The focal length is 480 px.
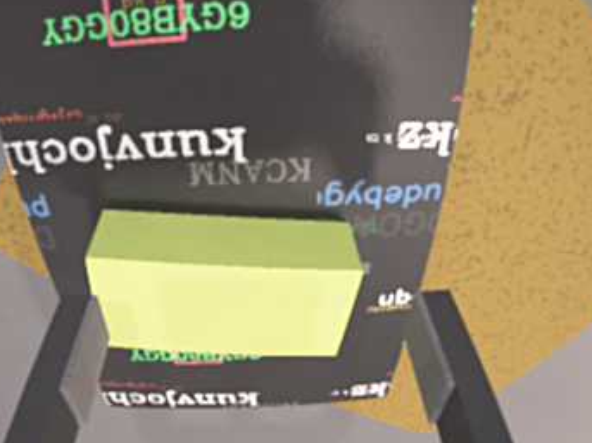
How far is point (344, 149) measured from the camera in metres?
0.141

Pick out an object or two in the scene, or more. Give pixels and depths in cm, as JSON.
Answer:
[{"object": "block", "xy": [223, 283], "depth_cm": 13.8}, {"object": "book", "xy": [237, 116], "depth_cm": 13.1}]

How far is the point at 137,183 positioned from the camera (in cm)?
14.1

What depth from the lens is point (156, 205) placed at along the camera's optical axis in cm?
14.7

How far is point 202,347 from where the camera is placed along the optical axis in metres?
0.156

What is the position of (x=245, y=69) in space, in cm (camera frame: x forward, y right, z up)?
(12.3, -1.3, 4.1)

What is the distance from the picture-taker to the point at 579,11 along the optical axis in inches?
5.19

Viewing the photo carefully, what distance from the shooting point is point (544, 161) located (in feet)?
0.552

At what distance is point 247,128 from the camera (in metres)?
0.134

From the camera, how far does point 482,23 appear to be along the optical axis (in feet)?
0.436
